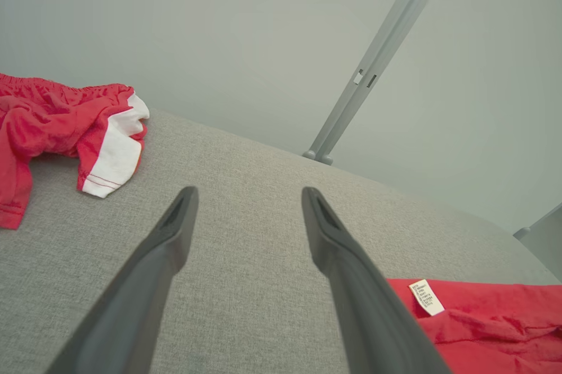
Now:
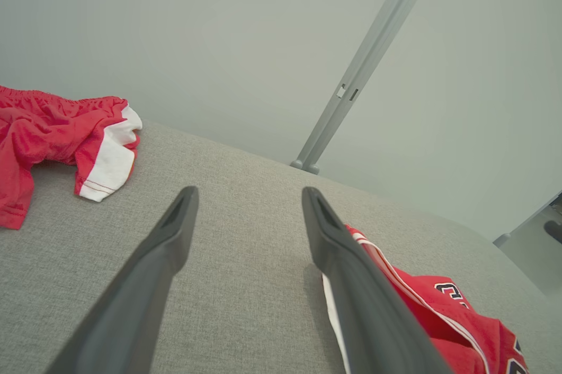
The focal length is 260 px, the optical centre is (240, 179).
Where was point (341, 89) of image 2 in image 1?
[359, 75]
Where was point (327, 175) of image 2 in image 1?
[343, 166]
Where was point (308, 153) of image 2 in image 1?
[321, 142]
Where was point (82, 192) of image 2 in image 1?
[85, 188]
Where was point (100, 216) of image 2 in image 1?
[105, 214]
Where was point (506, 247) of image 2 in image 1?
[527, 241]
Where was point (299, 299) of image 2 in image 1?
[322, 305]
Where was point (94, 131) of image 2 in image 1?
[97, 120]
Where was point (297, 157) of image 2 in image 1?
[310, 148]
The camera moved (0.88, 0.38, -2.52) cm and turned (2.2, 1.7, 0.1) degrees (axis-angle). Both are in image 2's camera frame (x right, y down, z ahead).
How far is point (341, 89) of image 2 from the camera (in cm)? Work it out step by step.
Same point in image 1: (359, 75)
Lens distortion: small
Without the rotation = (359, 75) rotated by (-2.2, -1.7, -0.1) degrees = (348, 87)
Shift in x = 348 - 341 = 7 px, too small to triangulate
Depth ≈ 71.1 cm
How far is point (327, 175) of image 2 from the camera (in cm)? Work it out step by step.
Same point in image 1: (343, 166)
Lens distortion: small
Without the rotation = (343, 166) rotated by (-2.2, -1.7, -0.1) degrees = (334, 176)
Shift in x = 334 - 327 = 7 px, too small to triangulate
Depth ≈ 87.7 cm
